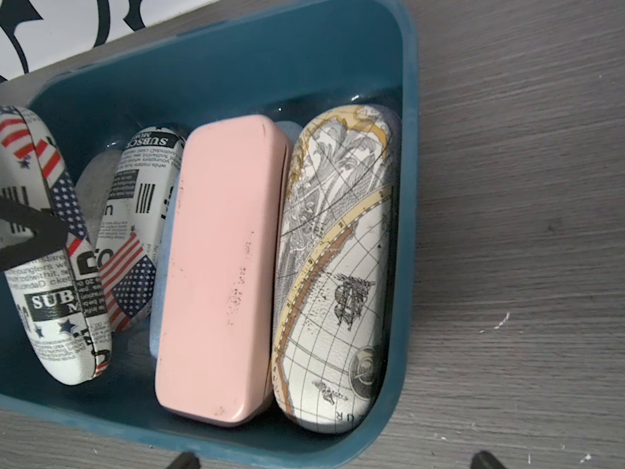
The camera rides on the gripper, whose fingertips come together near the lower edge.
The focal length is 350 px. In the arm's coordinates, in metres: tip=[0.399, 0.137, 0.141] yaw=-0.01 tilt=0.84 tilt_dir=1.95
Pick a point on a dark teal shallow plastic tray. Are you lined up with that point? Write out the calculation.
Dark teal shallow plastic tray: at (237, 68)
Where the gripper would land if lowered straight down: (423, 424)
Offset right in the image ≈ -0.112 m
Offset up in the image ≈ 0.228 m
Image right, in the arm's axes = (cos(yaw), sin(yaw)) = (cos(-0.01), sin(-0.01)) = (1.000, -0.010)
Image up, in the arm's axes = (-sin(yaw), cos(yaw)) = (0.010, 1.000)
Move = offset right × image right + offset up × image up = -0.112 × (1.000, -0.010) + 0.228 × (0.010, 1.000) = (-0.110, 0.229) m
Goal = tip + move = (0.399, 0.137) + (-0.110, 0.229) = (0.289, 0.366) m
Length of the move = √((-0.110)² + 0.229²) = 0.254 m
Lined up (within 0.02 m)? 0.254 ≥ 0.02, so no
